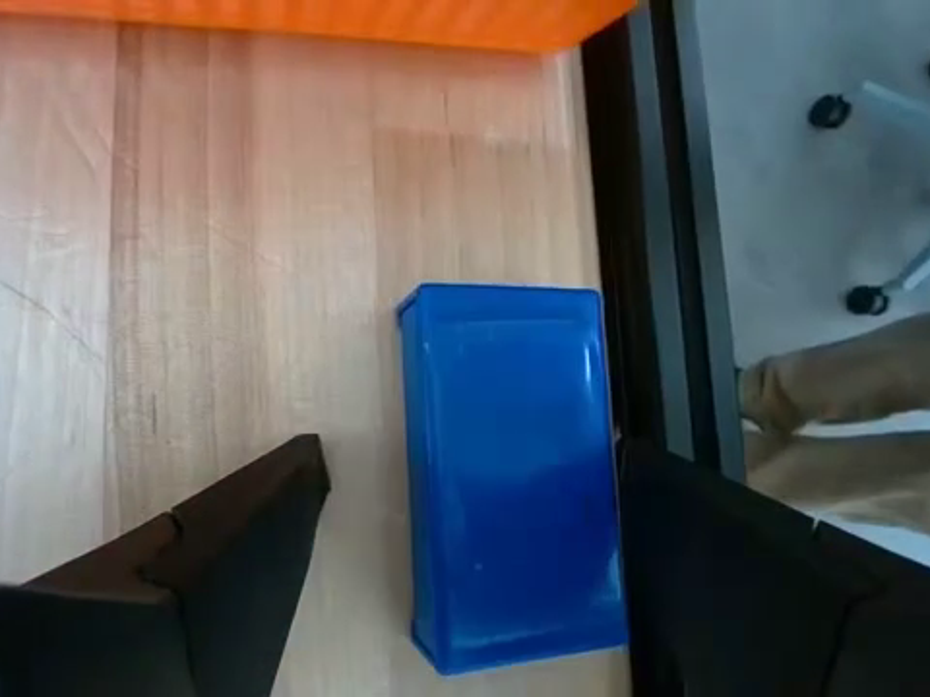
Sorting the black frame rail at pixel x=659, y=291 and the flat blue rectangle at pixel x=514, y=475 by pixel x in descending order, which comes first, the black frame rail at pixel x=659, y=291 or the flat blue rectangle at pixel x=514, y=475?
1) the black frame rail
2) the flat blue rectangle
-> 1
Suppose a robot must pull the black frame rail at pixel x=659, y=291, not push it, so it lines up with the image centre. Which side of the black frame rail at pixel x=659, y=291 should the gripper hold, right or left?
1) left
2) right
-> 1
